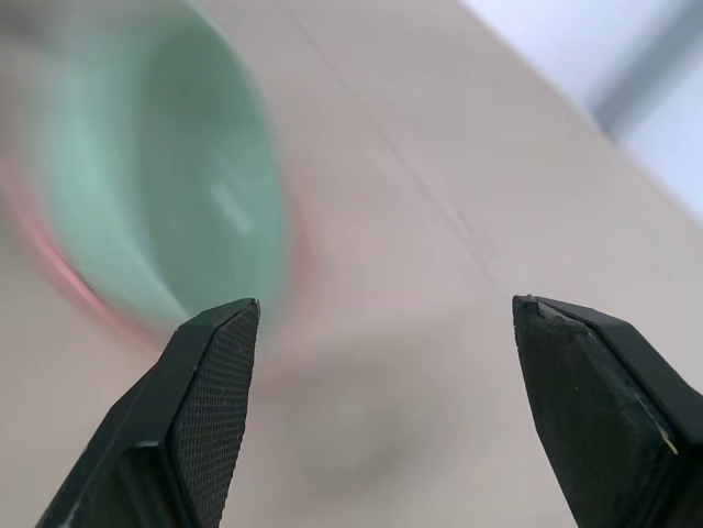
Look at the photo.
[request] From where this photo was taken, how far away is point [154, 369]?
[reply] Approximately 0.068 meters.
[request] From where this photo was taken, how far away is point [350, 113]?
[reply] Approximately 0.389 meters.
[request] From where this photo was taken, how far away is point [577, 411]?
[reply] Approximately 0.072 meters.
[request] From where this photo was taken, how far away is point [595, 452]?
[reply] Approximately 0.067 meters.
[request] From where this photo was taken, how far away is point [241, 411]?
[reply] Approximately 0.088 meters.
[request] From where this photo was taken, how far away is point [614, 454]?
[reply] Approximately 0.064 meters.
